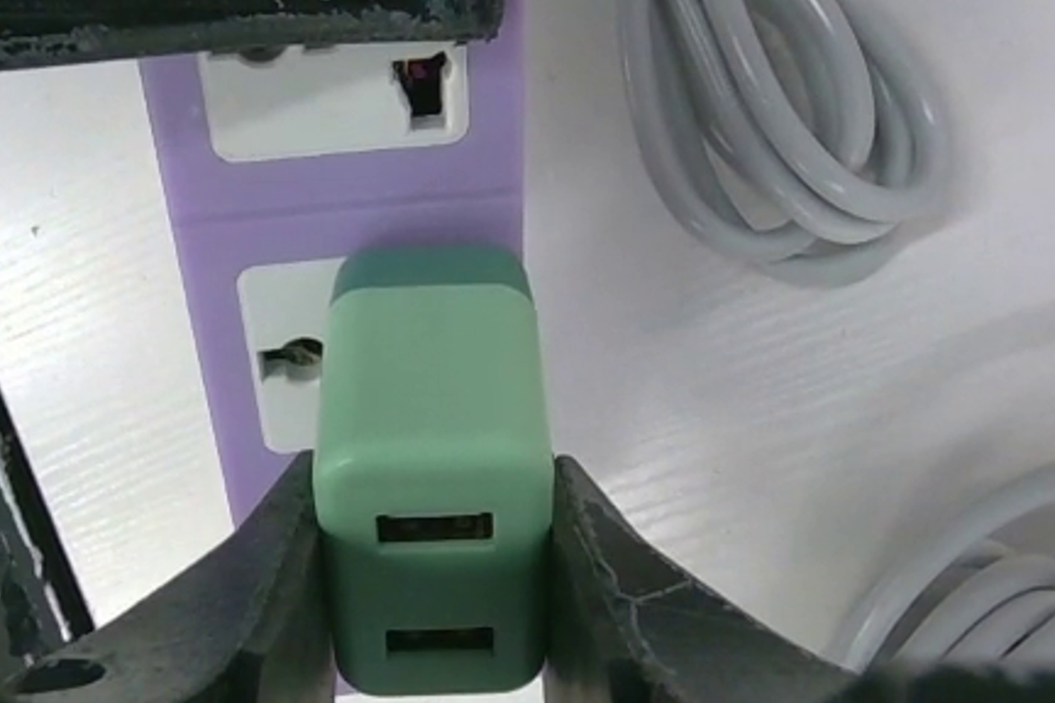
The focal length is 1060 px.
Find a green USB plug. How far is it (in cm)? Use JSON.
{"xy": [431, 457], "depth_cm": 11.3}
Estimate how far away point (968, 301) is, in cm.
22.5
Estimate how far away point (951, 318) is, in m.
0.226
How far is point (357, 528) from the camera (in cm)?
11.6
